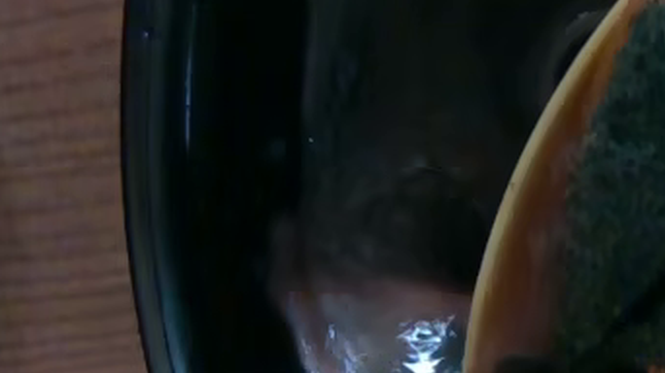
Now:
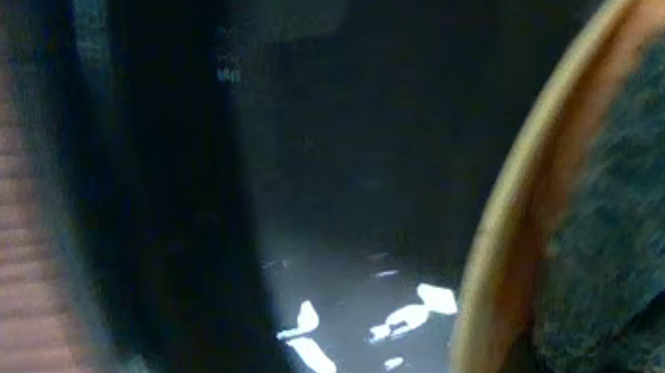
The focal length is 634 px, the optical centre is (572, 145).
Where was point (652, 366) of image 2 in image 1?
on the gripper
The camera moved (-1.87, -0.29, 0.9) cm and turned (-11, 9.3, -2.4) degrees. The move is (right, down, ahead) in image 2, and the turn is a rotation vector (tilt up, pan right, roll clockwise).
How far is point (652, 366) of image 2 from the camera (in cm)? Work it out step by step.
Same point in image 1: it moves with the camera, so can't triangulate
Depth by eye ≈ 8.5 cm
